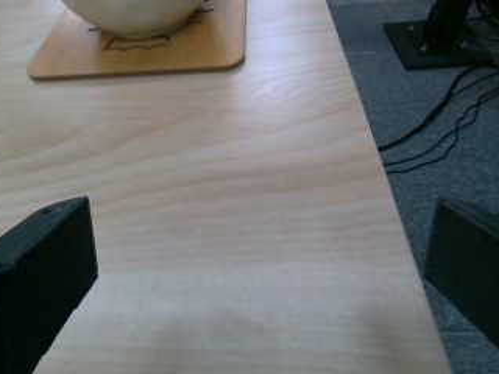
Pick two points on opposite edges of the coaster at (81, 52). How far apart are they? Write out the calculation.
True size ≈ 14.0 cm
Opposite edges: (42, 44), (245, 34)
Apparent size = sqrt((245 - 42)^2 + (44 - 34)^2) = 203 px
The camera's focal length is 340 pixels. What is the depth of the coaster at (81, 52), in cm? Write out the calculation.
Depth = focal length * true size / apparent size = 340 * 14.0 / 203 = 23.4 cm
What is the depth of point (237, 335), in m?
0.114
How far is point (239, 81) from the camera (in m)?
0.194
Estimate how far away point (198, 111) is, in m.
0.182
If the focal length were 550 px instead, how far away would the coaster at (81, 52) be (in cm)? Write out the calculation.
Depth = focal length * true size / apparent size = 550 * 14.0 / 203 = 37.9 cm
